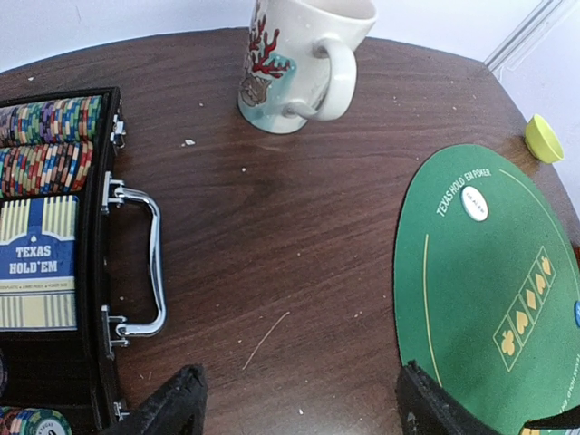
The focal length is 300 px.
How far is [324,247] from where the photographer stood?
254 millimetres

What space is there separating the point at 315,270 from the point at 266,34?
0.184m

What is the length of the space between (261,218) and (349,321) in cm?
10.9

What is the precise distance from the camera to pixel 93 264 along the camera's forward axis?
16.0 cm

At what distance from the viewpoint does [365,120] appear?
33.4cm

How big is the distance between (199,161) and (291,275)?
122 millimetres

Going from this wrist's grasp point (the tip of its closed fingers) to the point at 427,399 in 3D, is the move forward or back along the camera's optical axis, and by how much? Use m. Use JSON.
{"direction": "back", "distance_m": 0.026}

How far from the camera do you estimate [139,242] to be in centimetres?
20.4

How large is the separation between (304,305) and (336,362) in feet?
0.171

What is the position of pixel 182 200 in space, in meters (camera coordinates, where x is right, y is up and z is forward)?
(-0.091, 0.020, 0.228)

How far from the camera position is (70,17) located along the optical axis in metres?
0.214

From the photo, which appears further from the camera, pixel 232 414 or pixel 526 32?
pixel 526 32

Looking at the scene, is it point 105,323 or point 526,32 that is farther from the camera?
point 526,32

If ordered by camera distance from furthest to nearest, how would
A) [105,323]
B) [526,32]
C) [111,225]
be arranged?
1. [526,32]
2. [111,225]
3. [105,323]

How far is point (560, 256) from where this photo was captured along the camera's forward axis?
1.298ft

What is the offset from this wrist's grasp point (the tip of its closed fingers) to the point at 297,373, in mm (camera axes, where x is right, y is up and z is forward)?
(-2, -56, 113)

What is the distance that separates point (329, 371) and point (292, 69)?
0.748ft

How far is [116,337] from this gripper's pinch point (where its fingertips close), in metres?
0.129

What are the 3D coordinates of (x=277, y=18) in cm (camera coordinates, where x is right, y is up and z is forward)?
(-1.4, 13.9, 17.1)

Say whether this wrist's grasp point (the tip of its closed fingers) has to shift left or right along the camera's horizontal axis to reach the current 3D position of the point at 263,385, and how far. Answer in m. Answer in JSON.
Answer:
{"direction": "left", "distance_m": 0.026}

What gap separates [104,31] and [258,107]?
0.226 metres

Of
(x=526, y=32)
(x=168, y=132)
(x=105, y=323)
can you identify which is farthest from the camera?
(x=526, y=32)

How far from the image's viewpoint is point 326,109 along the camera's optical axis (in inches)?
7.17

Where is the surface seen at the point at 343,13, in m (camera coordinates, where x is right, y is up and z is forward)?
(0.037, 0.178, 0.211)

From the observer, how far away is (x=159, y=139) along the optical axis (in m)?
0.241

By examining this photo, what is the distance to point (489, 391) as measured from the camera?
251 mm

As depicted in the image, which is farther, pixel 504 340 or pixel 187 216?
pixel 504 340
